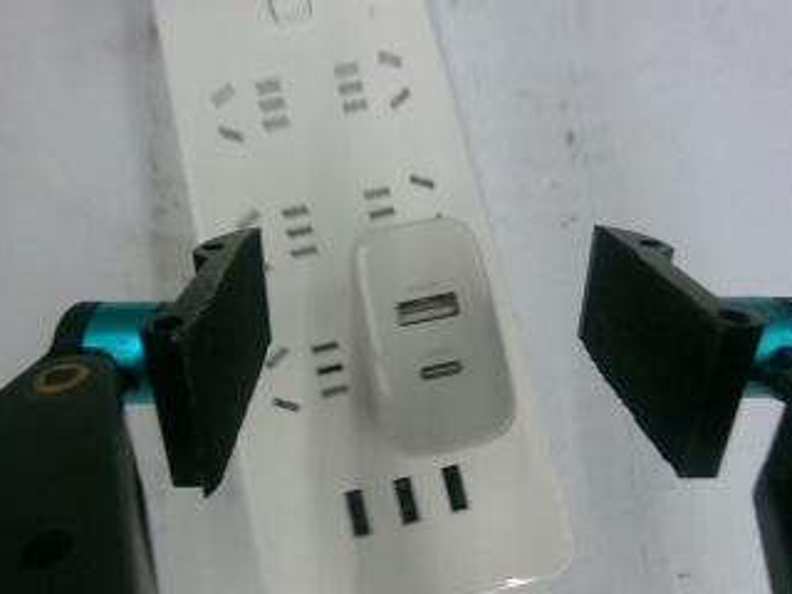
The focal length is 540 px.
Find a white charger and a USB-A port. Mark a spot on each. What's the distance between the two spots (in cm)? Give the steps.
White charger: pixel (431, 345), depth ≈ 15.6 cm
USB-A port: pixel (431, 308), depth ≈ 15.8 cm
Difference in the image plane ≈ 1.1 cm
Depth difference = 15.8 − 15.6 = 0.2 cm
Straight-line distance = √(difference in the image plane² + depth difference²) = √(1.1² + 0.2²) = 1.1 cm
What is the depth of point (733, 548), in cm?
17.6
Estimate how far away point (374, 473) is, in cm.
15.0
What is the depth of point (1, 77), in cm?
20.1
